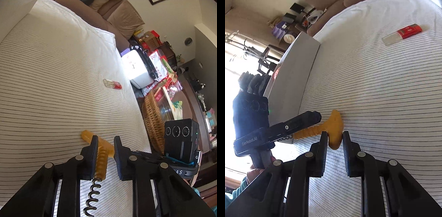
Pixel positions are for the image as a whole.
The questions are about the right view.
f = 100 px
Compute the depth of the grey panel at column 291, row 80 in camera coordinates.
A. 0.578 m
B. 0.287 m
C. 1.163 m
B. 0.287 m
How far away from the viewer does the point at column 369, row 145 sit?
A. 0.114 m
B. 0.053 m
A. 0.114 m
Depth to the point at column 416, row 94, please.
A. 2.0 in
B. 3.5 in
B. 3.5 in
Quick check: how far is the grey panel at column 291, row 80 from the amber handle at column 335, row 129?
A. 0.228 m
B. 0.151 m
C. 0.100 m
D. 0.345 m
A. 0.228 m
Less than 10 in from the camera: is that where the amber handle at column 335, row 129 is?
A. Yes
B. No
A. Yes
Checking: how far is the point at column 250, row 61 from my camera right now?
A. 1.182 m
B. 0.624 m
A. 1.182 m
